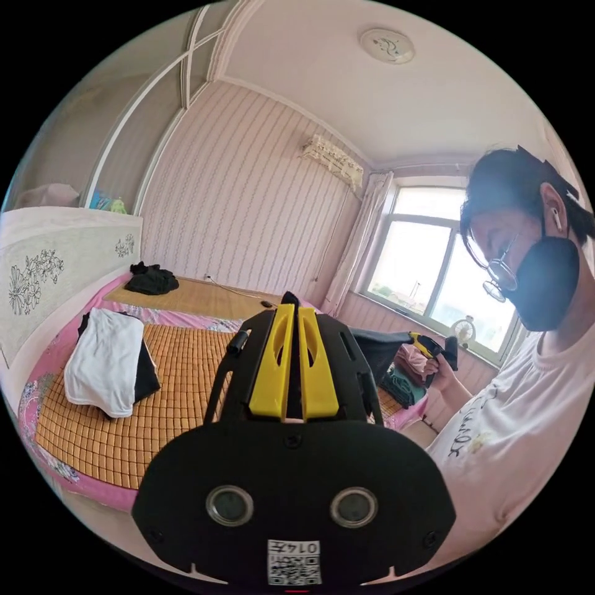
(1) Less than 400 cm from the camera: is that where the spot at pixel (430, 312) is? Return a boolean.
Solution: true
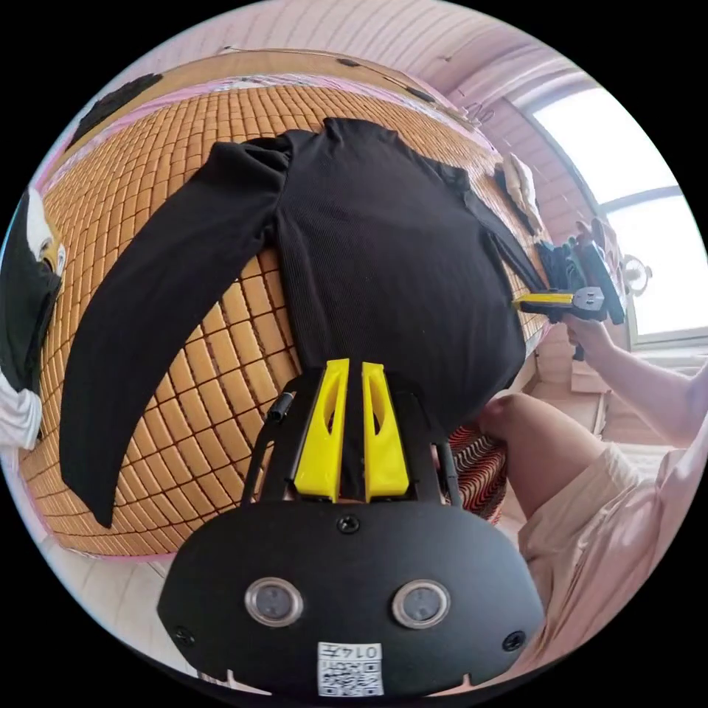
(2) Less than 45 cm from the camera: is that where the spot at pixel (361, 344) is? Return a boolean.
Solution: true
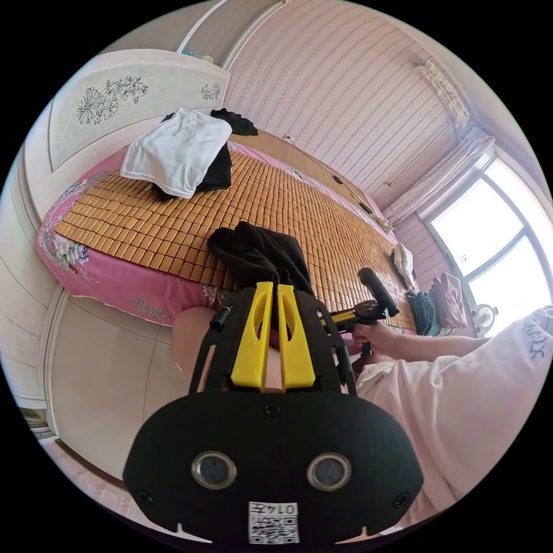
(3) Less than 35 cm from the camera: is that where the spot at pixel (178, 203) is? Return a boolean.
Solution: false
